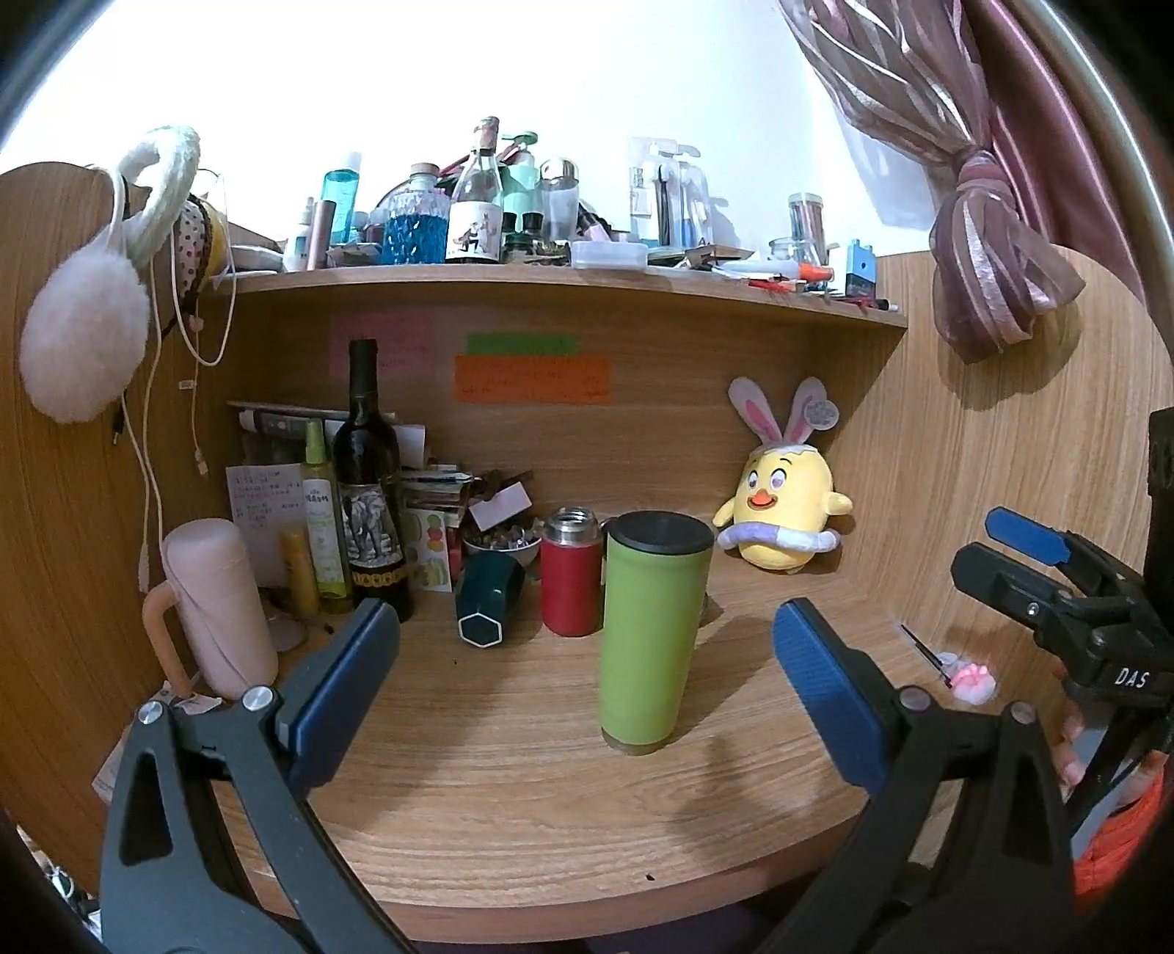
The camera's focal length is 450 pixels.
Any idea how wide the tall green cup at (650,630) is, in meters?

0.061 meters

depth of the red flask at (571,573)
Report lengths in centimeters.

42.7 centimeters

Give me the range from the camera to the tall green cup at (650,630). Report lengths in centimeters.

26.2 centimeters

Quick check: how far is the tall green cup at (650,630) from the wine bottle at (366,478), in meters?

0.296 meters

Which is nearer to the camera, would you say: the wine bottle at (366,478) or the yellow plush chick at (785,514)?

the wine bottle

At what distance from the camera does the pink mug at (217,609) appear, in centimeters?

25.1 centimeters

